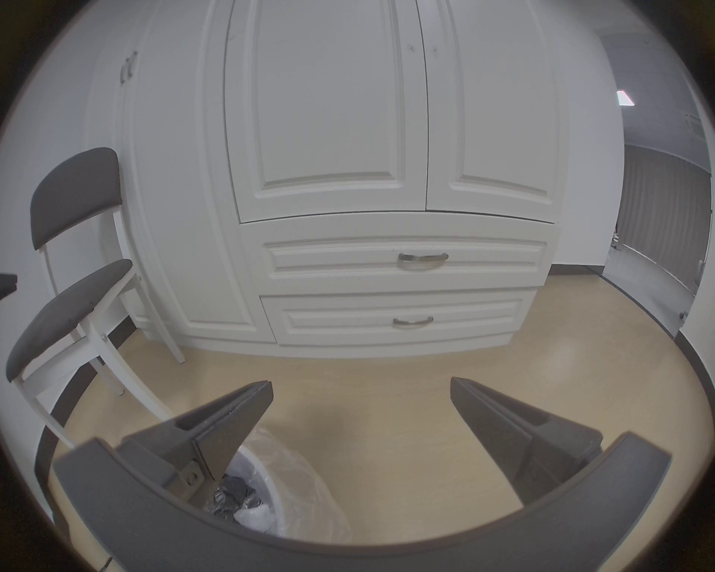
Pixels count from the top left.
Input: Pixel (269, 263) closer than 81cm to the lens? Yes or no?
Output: yes
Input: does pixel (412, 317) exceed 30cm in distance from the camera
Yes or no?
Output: yes
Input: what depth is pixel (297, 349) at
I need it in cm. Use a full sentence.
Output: Pixel (297, 349) lies at roughly 58.6cm from the camera.
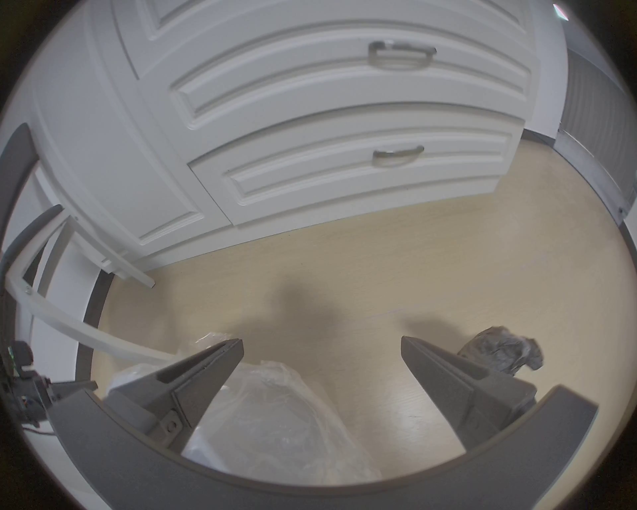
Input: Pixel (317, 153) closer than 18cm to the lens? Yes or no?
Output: no
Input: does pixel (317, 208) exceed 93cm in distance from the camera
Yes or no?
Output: no
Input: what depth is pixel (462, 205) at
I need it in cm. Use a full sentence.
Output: Pixel (462, 205) lies at roughly 39.4cm from the camera.
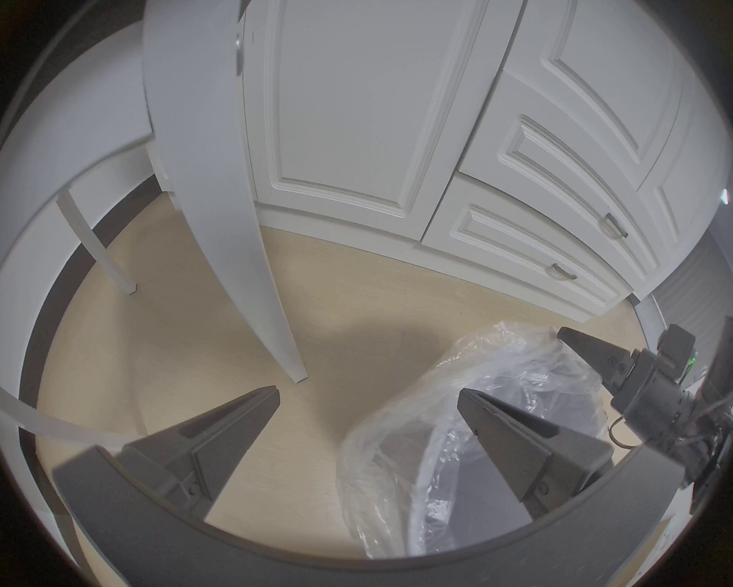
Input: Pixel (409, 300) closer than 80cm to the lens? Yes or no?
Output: yes
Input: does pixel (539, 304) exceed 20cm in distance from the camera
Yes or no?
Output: yes
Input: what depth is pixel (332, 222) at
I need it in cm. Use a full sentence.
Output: Pixel (332, 222) lies at roughly 45.4cm from the camera.
